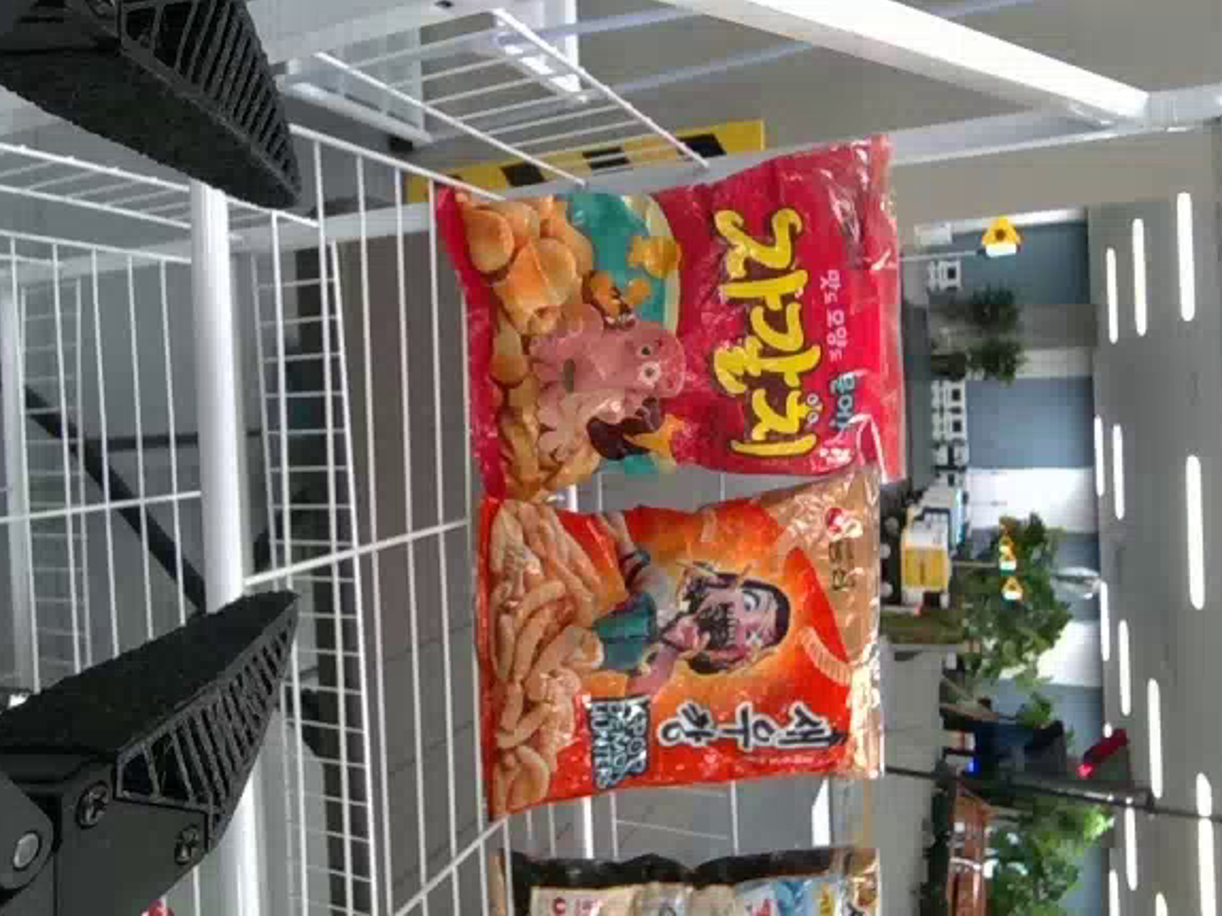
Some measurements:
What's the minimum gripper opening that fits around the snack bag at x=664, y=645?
Looks like 20.1 cm.
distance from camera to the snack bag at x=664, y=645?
About 40.2 cm from the camera.
